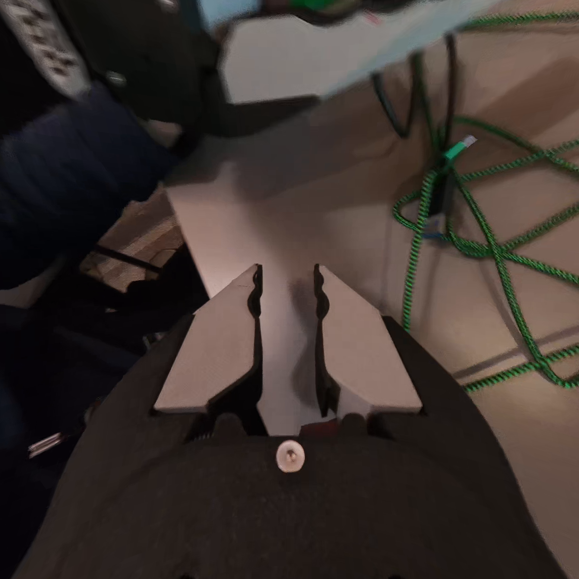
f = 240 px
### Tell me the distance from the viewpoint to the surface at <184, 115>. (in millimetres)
118 millimetres

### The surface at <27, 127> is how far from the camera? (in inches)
8.0 inches

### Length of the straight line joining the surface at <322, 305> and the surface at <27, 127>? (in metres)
0.290 metres

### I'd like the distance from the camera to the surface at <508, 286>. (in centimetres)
13.3 centimetres

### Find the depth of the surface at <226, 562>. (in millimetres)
37 millimetres

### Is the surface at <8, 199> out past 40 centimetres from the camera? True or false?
false

